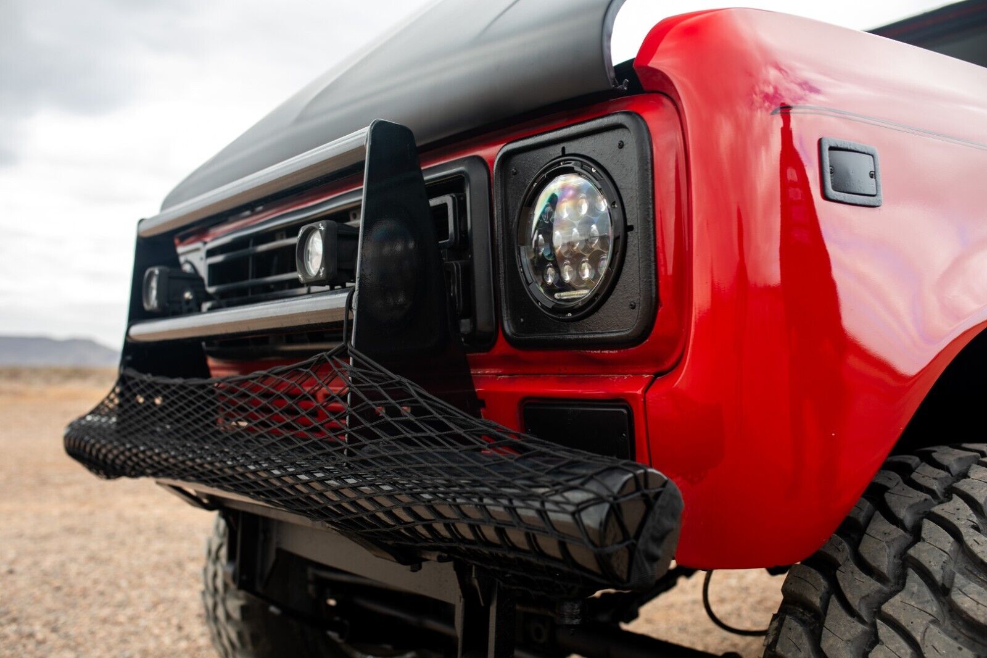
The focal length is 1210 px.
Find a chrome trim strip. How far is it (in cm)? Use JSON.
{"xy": [261, 184], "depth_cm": 176.1}
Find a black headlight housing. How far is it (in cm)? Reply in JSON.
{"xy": [631, 236], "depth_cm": 143.2}
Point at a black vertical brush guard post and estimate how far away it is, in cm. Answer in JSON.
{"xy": [406, 274], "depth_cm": 153.7}
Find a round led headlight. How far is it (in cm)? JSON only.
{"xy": [570, 236], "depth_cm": 148.4}
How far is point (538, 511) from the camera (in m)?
1.264
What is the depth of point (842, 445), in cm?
136.6
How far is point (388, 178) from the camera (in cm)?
153.7
